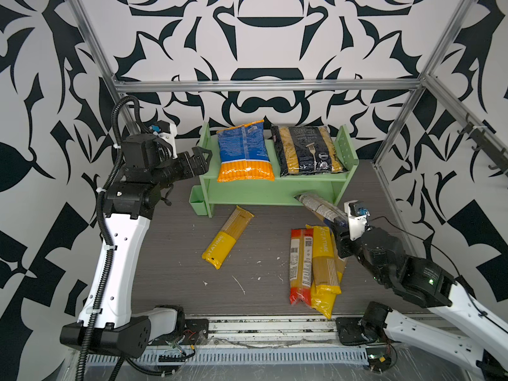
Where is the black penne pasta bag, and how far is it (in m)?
(307, 150), 0.802 m
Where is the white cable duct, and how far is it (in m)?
(254, 356), 0.713 m
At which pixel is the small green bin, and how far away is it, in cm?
(197, 199), 105.3 cm
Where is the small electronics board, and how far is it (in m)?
(379, 359), 0.712 m
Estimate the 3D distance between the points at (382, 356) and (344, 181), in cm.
53.5
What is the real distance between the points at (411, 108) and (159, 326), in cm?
118.9
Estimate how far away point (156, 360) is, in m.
0.708
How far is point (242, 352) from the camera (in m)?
0.720
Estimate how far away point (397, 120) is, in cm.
107.2
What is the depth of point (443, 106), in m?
0.819
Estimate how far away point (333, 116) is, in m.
1.080
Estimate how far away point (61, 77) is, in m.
0.709
